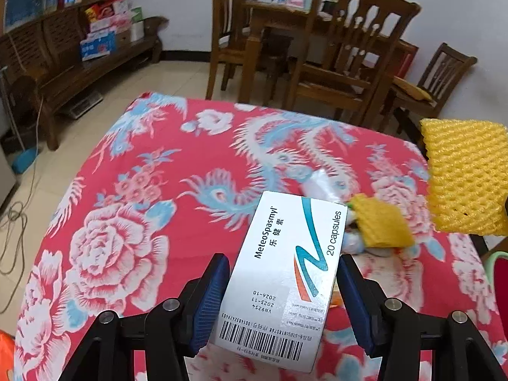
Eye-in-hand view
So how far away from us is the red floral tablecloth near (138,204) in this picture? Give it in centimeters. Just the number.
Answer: 20.6
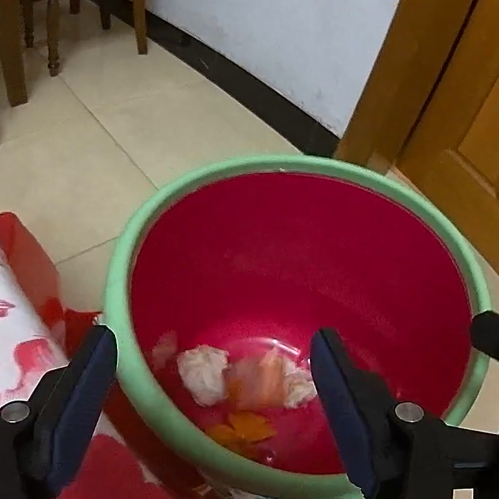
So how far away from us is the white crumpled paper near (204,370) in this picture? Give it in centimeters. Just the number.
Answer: 40.1
